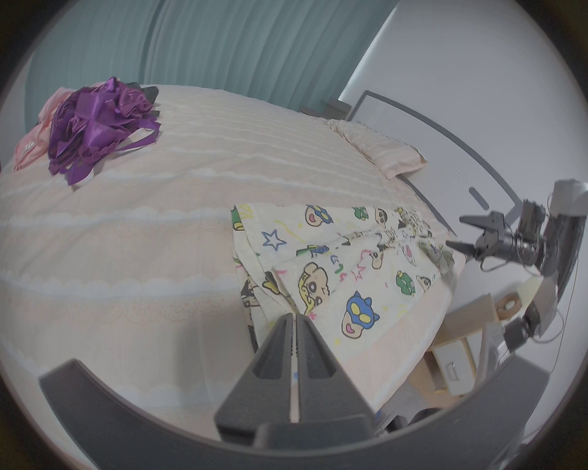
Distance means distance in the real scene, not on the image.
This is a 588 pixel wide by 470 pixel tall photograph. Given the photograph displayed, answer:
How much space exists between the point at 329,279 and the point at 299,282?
0.033m

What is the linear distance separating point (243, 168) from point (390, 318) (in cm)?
28.9

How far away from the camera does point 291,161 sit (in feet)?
1.053

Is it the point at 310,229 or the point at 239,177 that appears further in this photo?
the point at 239,177

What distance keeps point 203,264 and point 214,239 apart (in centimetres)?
2.8

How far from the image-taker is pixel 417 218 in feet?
1.400

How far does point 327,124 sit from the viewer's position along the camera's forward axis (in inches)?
37.47

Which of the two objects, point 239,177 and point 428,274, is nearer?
point 239,177

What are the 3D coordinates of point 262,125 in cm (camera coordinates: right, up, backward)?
(-9.8, 34.6, -43.4)

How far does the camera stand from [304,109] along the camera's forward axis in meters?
1.336

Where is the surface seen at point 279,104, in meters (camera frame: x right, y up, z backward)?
(-0.133, 1.205, -1.202)

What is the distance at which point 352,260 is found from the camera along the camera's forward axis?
15.5 centimetres

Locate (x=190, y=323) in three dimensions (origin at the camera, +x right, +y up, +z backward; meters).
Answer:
(-0.072, -0.062, -0.090)

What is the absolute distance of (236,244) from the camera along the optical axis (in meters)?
0.138

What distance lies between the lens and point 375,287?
17.5 cm

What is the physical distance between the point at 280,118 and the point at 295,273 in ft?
2.478

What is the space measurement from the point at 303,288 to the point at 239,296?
0.166ft

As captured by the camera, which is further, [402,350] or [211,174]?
[211,174]

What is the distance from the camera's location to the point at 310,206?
0.205m

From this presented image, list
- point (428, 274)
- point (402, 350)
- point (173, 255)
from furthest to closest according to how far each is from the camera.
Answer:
point (428, 274) > point (402, 350) > point (173, 255)

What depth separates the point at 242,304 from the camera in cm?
11.4

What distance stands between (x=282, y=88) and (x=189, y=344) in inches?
66.69

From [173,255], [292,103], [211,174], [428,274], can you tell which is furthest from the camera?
[292,103]
